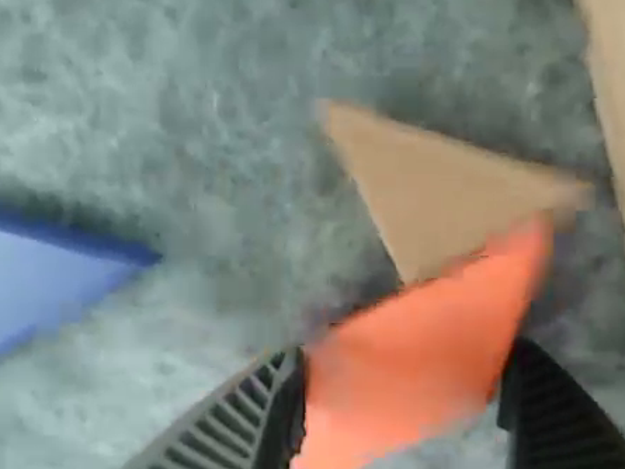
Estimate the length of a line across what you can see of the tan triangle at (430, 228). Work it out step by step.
Real size ≈ 2.6 cm
Endpoints: (414, 280), (459, 140)
Size in pixels = √((459 - 414)² + (280 - 140)²) = 147 px
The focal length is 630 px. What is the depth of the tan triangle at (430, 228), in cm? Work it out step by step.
Distance = focal length · real size / size in pixels = 630 · 2.6 / 147 = 11.1 cm
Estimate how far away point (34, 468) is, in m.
0.140
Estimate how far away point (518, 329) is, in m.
0.122
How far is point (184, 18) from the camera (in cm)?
10.5
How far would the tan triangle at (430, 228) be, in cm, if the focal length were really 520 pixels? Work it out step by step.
Distance = focal length · real size / size in pixels = 520 · 2.6 / 147 = 9.2 cm
